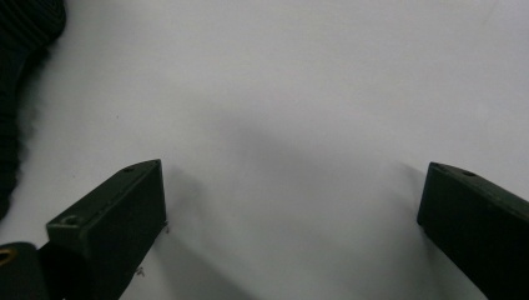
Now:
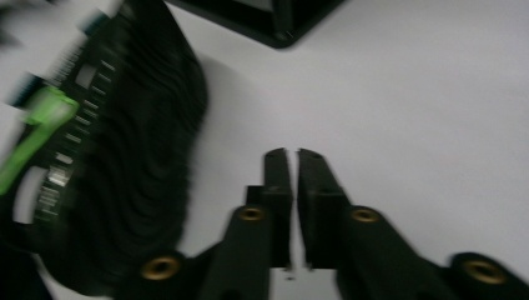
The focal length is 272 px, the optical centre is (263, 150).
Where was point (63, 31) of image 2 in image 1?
out of view
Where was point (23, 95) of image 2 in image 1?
out of view
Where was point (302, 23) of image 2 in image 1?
out of view
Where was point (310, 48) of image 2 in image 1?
out of view
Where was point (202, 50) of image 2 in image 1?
out of view
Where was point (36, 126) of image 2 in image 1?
out of view
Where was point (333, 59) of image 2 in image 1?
out of view
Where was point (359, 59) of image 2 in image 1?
out of view
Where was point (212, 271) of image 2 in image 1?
on the gripper
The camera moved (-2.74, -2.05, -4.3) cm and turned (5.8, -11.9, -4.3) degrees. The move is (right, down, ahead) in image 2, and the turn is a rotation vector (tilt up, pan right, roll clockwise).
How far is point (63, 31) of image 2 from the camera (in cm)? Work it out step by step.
Match in image 1: out of view, so can't triangulate
Estimated depth ≈ 31.2 cm
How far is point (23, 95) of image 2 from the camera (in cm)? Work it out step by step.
Match in image 1: out of view, so can't triangulate
Estimated depth ≈ 13.7 cm
